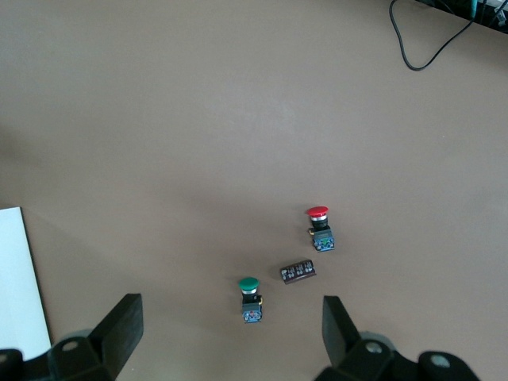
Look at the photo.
1. Distance between end-effector fingertips and the green button at column 248, row 283? Give it in inches.
16.9 in.
